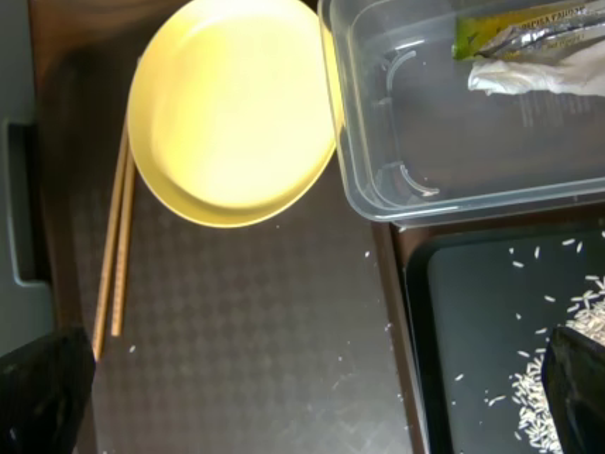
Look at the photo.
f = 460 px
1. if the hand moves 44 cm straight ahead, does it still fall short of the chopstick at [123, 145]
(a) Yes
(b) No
(b) No
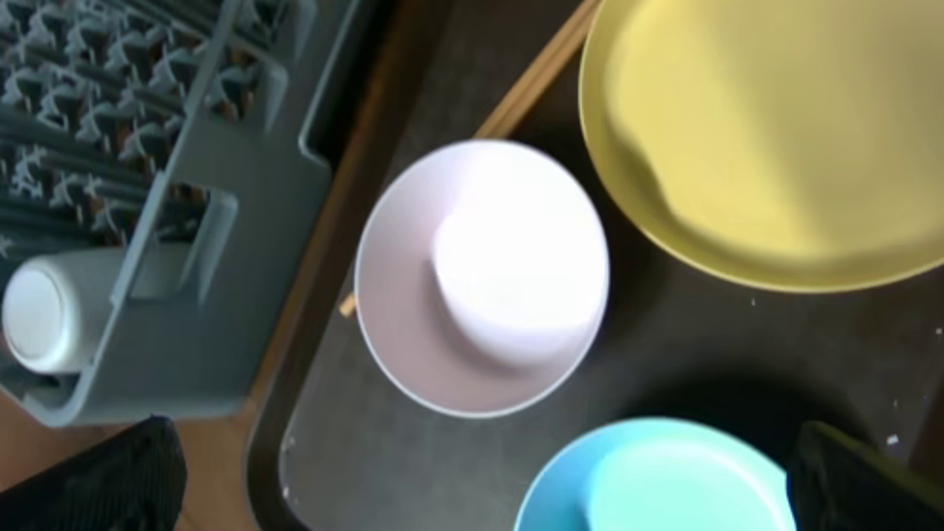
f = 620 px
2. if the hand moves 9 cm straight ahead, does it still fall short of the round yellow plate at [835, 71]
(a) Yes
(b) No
(a) Yes
